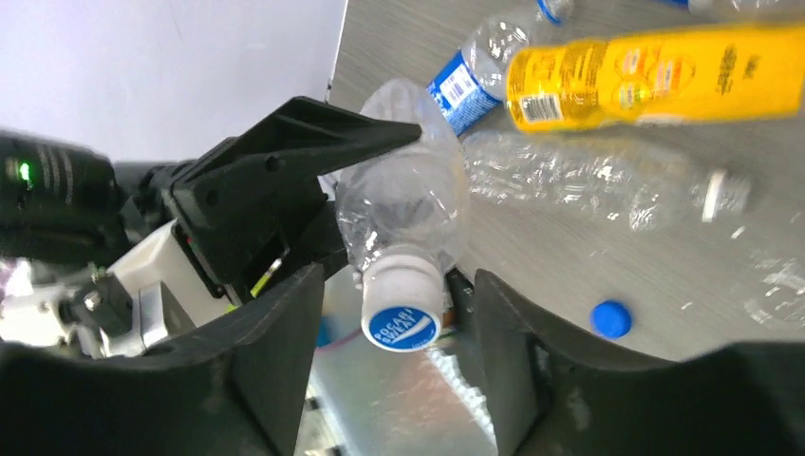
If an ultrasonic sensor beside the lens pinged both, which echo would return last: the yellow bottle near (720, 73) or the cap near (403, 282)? the yellow bottle
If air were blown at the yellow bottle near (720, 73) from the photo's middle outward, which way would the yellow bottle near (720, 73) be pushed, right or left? right
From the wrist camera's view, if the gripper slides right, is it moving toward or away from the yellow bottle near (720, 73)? toward
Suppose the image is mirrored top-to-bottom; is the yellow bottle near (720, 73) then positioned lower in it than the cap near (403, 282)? yes
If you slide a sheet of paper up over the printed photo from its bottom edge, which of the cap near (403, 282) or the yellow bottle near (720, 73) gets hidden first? the cap
